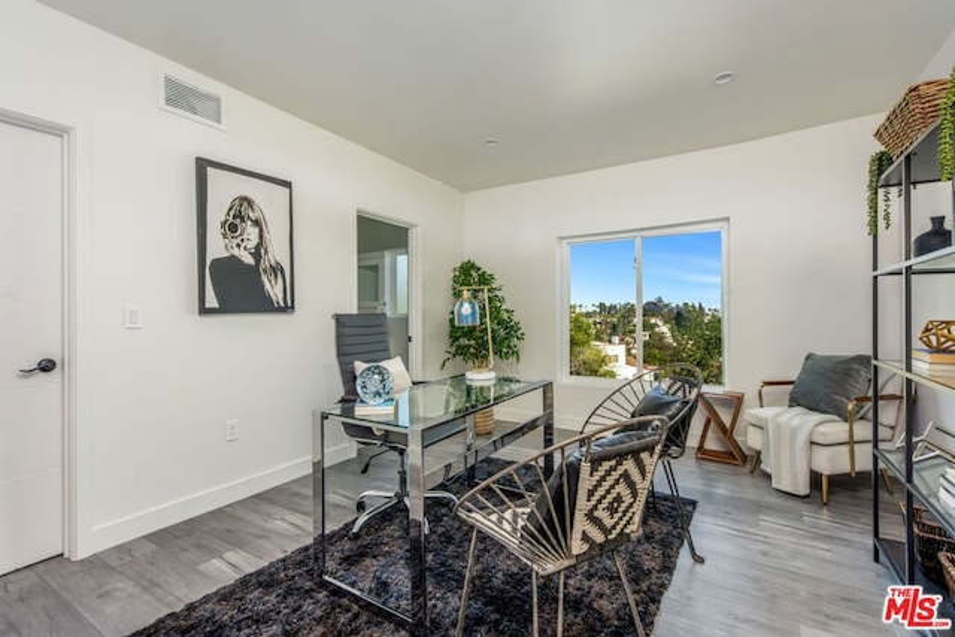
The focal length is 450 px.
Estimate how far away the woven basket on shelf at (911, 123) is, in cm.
161.3
